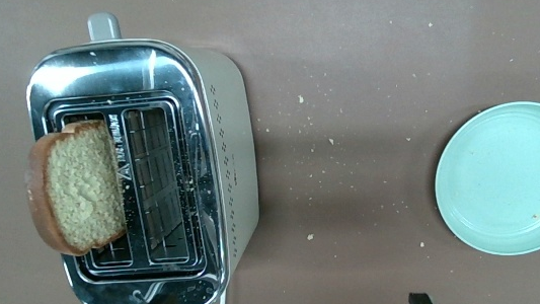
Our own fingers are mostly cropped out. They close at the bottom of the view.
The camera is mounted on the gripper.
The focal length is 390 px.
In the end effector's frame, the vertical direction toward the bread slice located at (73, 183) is up.
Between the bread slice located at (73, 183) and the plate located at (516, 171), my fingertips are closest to the bread slice.
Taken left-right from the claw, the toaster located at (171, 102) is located 10.9cm to the left.
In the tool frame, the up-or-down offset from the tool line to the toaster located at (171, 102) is 8.9cm up.
